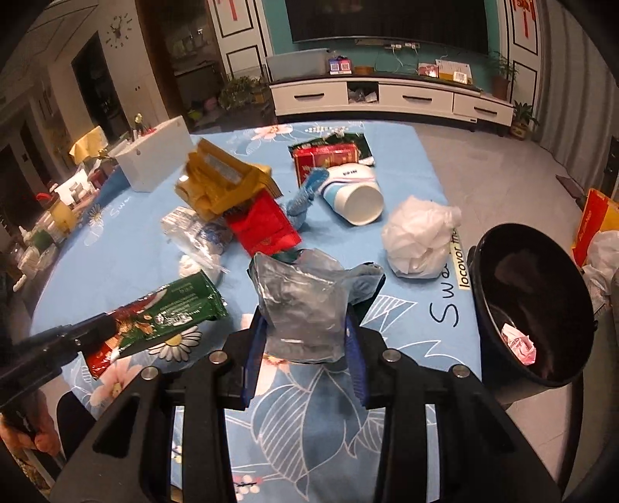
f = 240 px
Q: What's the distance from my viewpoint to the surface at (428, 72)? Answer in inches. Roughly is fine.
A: Estimated at 53 inches.
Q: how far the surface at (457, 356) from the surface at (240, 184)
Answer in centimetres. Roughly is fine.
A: Roughly 25 centimetres in a straight line.
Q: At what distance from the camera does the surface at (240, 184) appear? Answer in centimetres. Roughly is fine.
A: Looks like 22 centimetres.
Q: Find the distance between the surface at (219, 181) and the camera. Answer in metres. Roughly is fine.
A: Looks like 0.23 metres.
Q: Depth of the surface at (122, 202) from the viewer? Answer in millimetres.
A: That's 459 millimetres.
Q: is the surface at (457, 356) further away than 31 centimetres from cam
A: No
